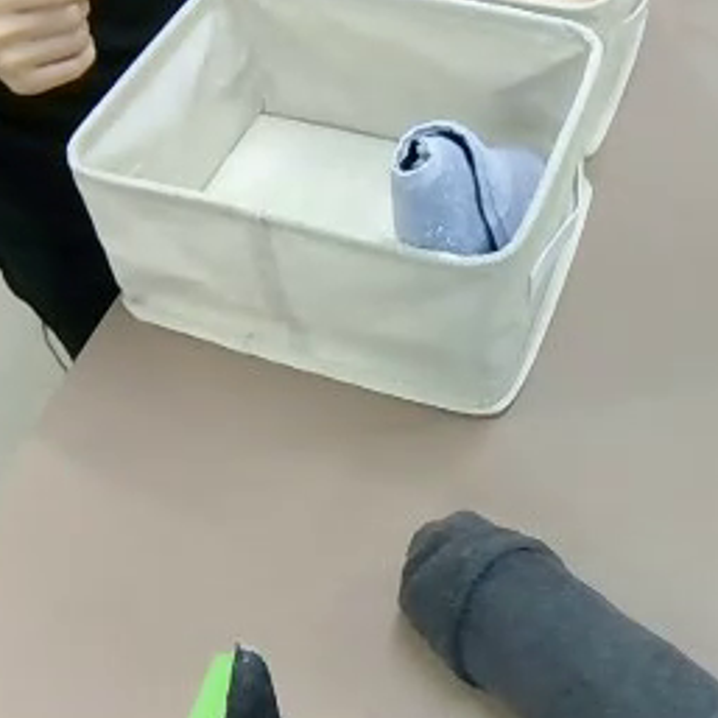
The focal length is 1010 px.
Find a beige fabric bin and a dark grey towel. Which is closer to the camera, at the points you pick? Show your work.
Beige fabric bin: at (236, 157), depth: about 74.2 cm
Dark grey towel: at (607, 691), depth: about 44.8 cm
Comparison: 44.8 < 74.2
Closer to the camera: dark grey towel
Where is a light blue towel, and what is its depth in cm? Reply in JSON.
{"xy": [465, 194], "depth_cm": 56.6}
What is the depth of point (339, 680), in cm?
52.7
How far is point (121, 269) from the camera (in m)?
0.619
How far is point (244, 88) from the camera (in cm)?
73.3
